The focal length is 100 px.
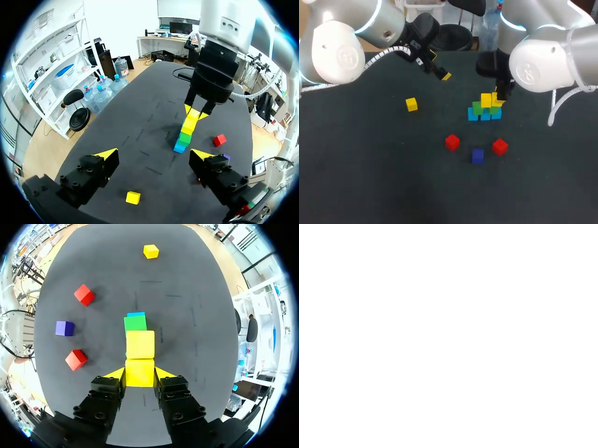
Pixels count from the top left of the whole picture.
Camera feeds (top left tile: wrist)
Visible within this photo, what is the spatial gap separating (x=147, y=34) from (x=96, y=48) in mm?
1443

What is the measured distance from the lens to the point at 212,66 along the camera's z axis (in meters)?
0.119

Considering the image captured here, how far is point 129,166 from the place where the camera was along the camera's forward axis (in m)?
0.257

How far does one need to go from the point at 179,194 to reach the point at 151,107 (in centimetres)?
32.3

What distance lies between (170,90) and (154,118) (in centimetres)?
17.8

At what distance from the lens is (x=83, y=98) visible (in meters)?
1.080

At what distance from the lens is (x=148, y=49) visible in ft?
8.751

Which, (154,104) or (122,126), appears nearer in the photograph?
(122,126)

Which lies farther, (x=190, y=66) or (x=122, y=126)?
(x=190, y=66)

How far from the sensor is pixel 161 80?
1.688ft

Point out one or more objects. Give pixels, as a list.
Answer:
- loose yellow cube [133,198]

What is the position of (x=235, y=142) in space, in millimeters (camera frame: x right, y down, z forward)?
(321, 115, 252)

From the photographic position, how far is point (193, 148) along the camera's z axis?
27.3 cm

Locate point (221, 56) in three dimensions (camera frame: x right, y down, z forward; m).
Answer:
(0.108, -0.085, 0.101)

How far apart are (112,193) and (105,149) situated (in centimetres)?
14.8

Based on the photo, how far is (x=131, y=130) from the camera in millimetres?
334

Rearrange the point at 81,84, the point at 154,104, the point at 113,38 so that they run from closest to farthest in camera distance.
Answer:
the point at 154,104
the point at 81,84
the point at 113,38

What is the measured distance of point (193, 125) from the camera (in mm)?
227
